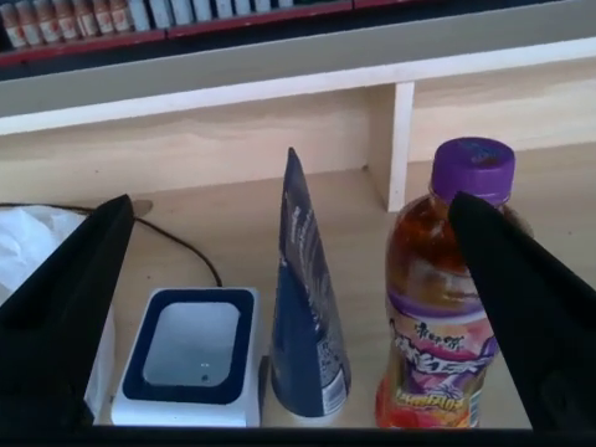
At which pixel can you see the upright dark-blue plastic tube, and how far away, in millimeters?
[306, 309], 199 millimeters

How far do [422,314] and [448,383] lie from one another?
51 mm

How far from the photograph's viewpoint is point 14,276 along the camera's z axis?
0.40m

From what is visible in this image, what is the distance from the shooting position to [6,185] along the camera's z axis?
536 millimetres

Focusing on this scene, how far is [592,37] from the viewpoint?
0.38 meters

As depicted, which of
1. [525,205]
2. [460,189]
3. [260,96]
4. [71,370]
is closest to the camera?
[71,370]

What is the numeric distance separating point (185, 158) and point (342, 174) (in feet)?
0.70

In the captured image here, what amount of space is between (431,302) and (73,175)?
1.708 ft

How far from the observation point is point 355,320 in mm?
375

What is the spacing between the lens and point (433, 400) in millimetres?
228

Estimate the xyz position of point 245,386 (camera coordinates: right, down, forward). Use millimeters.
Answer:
(-35, 108, 267)

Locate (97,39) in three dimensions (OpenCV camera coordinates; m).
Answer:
(-0.791, -0.729, 1.535)

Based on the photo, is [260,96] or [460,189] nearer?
[460,189]

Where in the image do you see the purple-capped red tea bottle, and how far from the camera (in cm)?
(442,309), 18.0 cm

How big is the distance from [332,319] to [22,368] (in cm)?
18.7

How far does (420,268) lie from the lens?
0.18m

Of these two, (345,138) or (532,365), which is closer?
(532,365)

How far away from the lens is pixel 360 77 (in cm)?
37.8

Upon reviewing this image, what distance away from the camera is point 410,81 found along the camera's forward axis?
389 millimetres
